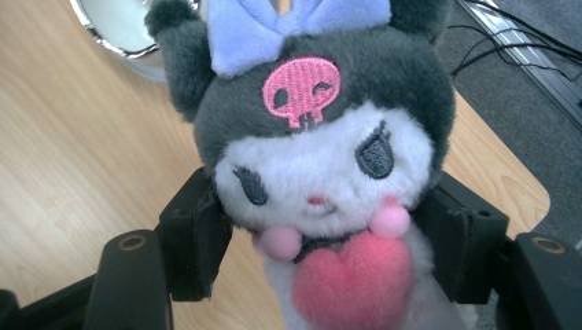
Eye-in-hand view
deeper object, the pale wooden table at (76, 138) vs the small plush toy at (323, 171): pale wooden table
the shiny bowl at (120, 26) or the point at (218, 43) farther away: shiny bowl at (120, 26)
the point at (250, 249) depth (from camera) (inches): 12.9
